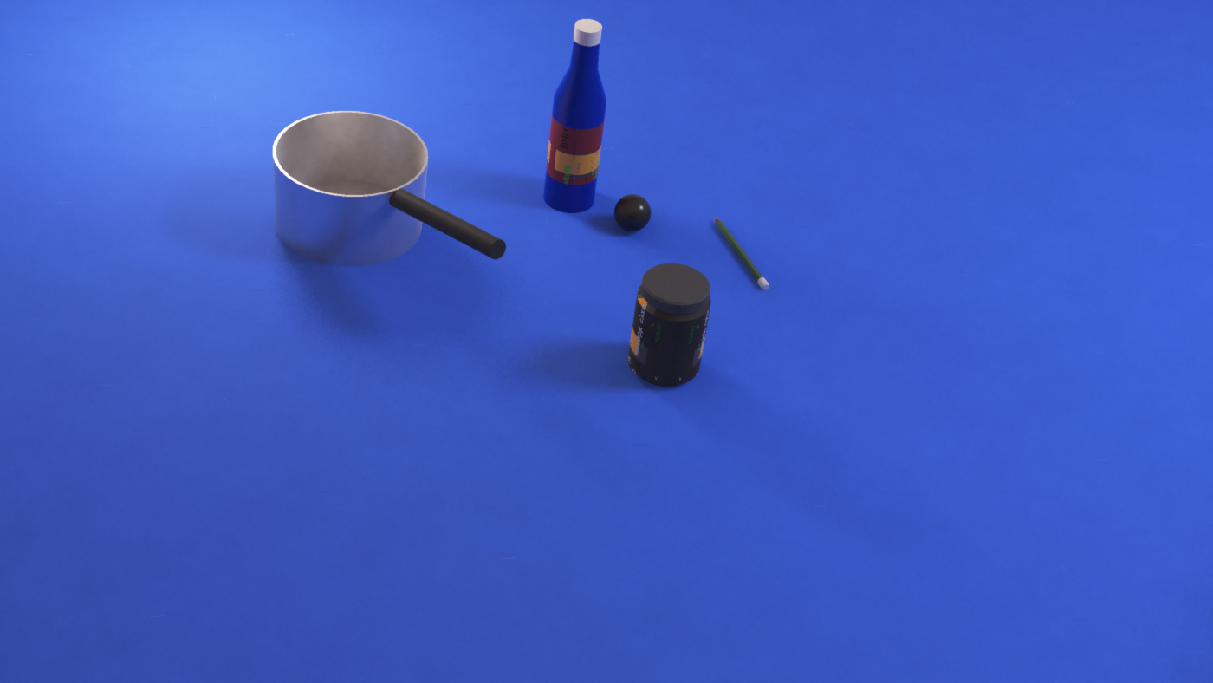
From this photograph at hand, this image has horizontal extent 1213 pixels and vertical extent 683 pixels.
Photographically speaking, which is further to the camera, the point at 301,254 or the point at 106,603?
the point at 301,254

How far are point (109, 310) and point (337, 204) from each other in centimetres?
26.3

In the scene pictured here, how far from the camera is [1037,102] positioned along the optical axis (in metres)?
2.631

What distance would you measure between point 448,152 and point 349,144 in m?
0.148

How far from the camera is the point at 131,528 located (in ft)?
6.065

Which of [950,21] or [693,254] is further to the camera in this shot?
[950,21]

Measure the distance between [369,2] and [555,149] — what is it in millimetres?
510

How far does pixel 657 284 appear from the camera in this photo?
2.041 metres

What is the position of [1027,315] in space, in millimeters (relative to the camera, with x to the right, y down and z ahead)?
(475, -30, 2259)

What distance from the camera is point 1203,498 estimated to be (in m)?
2.043

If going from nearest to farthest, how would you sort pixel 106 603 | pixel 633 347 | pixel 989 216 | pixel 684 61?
pixel 106 603, pixel 633 347, pixel 989 216, pixel 684 61

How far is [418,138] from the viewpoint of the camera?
7.336 ft

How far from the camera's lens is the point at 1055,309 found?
89.46 inches

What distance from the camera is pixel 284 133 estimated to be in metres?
2.219

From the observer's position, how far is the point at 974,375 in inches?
85.10

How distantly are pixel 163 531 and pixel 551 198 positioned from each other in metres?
0.675

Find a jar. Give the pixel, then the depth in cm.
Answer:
(670,324), 203.3 cm

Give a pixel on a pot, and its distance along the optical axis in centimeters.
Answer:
(359, 169), 230.9 centimeters

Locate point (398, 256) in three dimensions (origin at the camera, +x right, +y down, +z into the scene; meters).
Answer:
(-0.231, -0.095, 2.218)
